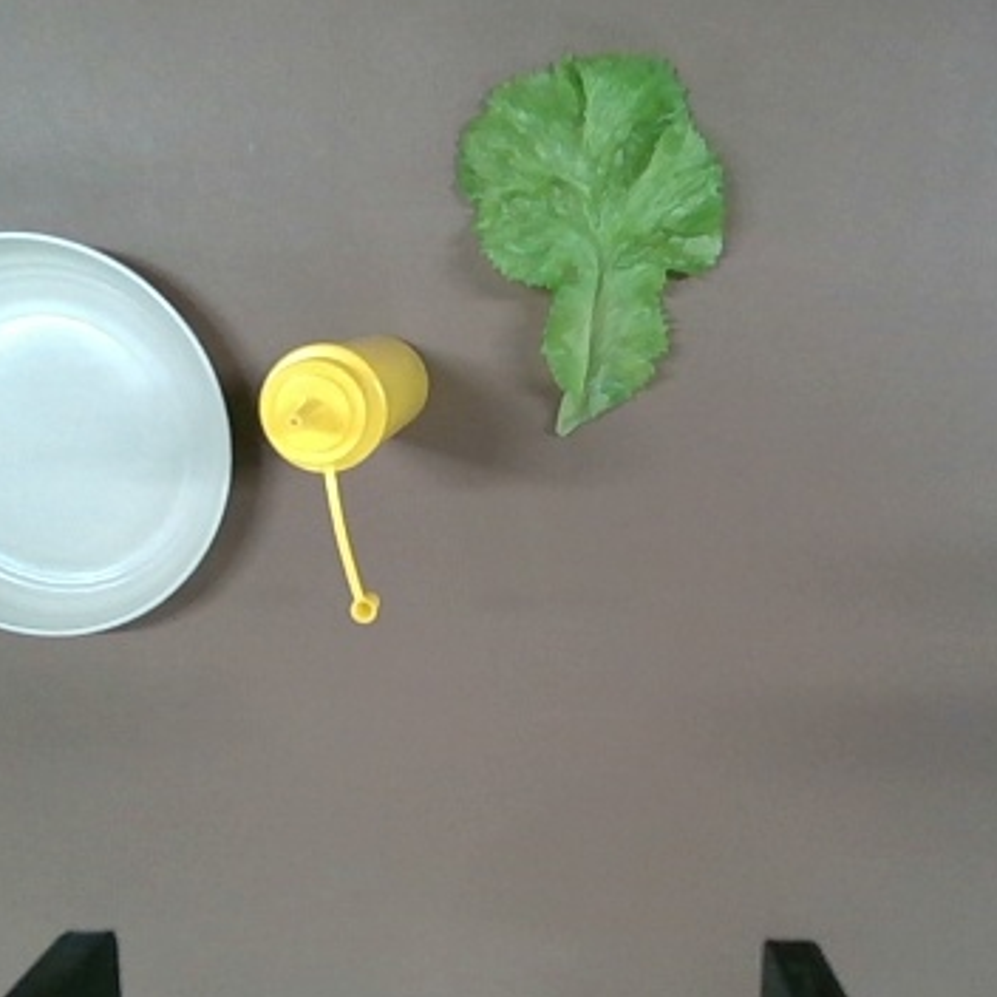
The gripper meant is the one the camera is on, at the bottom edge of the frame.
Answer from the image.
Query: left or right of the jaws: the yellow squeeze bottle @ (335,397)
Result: left
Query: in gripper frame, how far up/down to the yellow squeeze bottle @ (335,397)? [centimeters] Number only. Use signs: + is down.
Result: -9.3
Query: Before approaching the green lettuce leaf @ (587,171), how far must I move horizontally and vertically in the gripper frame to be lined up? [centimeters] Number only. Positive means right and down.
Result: 4.3, -19.9
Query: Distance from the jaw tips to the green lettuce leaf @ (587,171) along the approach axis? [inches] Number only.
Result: 14.1
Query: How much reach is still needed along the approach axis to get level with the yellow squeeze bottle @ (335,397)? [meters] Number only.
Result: 0.239
